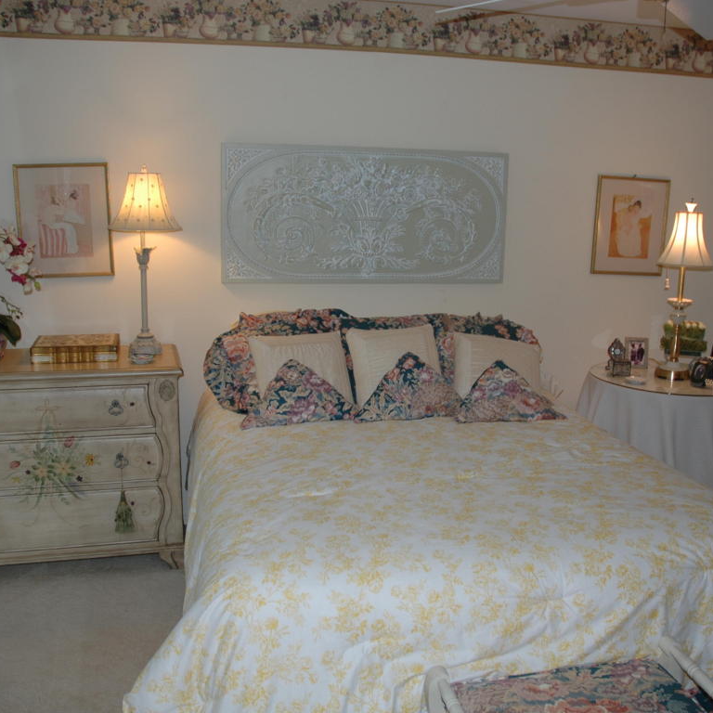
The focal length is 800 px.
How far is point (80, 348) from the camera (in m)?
3.351
